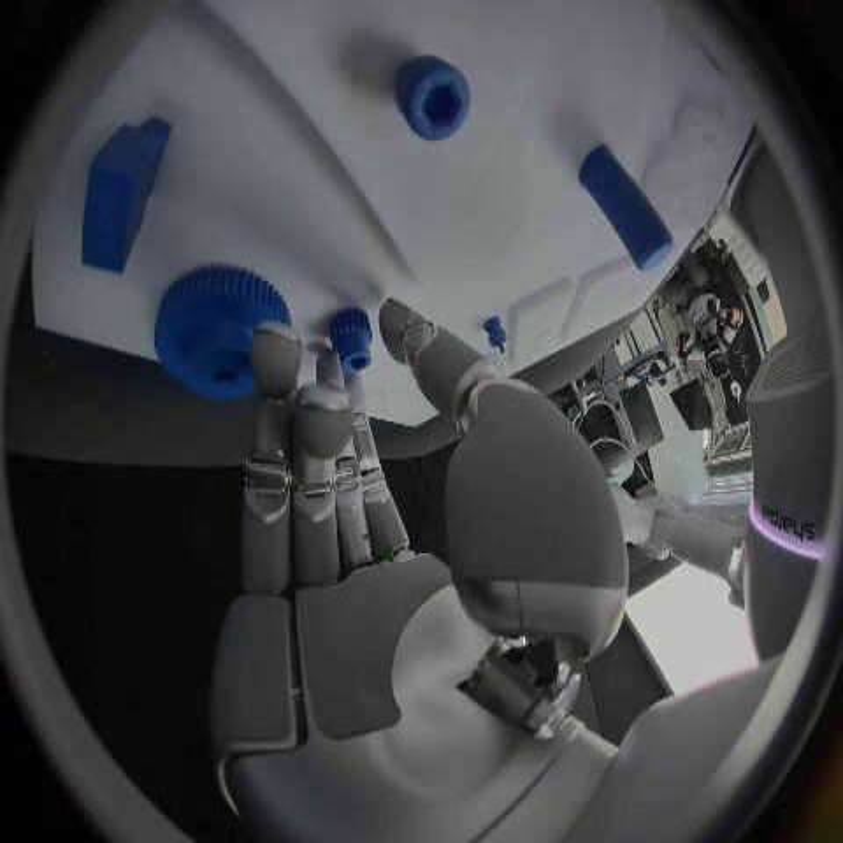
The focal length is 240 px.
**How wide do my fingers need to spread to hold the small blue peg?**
I'd estimate 1.8 cm.

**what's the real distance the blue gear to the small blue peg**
Just about 5.7 cm.

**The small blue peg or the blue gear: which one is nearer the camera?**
The blue gear is nearer the lens.

